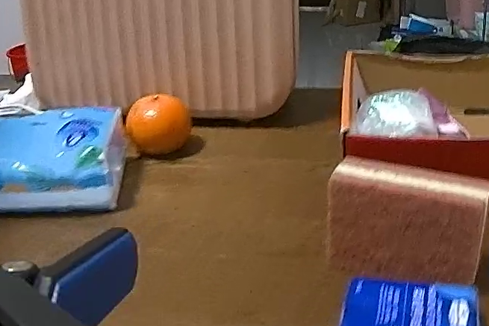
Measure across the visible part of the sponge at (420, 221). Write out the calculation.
Actual size ≈ 10.0 cm
Edges: (327, 214), (487, 227)
Size in pixels = √((487 − 327)² + (227 − 214)²) = 161 px
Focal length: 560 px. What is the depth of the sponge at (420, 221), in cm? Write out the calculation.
Depth = focal length × actual size / size in pixels = 560 × 10.0 / 161 = 34.8 cm
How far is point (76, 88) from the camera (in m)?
0.574
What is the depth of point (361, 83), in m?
0.601
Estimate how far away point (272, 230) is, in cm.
40.7
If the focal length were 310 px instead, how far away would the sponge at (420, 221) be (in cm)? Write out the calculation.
Depth = focal length × actual size / size in pixels = 310 × 10.0 / 161 = 19.3 cm
